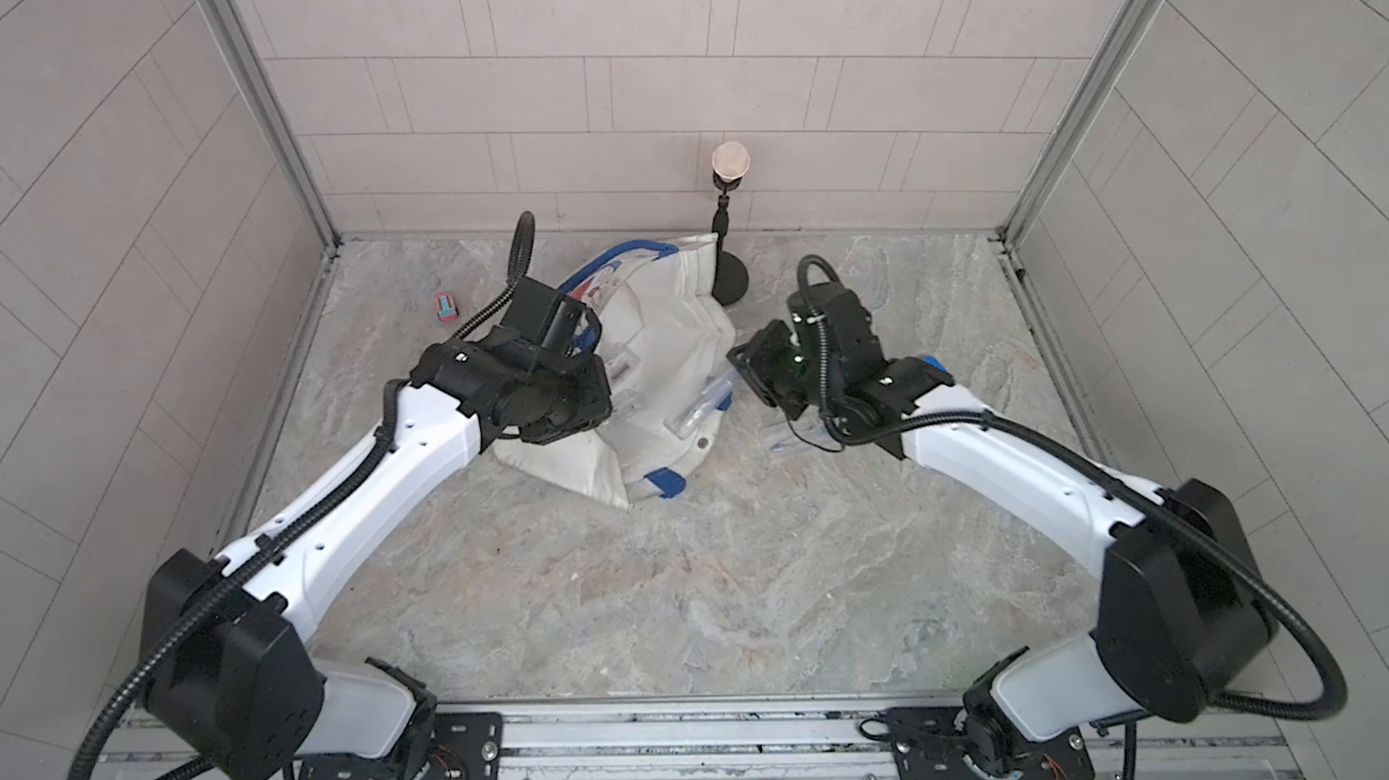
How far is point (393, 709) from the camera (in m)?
0.62
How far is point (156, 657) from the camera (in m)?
0.37
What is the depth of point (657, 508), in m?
0.91
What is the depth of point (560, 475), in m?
0.88
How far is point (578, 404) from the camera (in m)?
0.70
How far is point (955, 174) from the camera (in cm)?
118.1
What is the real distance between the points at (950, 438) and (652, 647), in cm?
44.4
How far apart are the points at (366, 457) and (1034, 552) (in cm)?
80.1
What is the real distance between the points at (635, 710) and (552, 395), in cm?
37.8
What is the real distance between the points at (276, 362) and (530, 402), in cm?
68.4
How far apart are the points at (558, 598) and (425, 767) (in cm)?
20.7
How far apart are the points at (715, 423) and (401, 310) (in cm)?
52.9
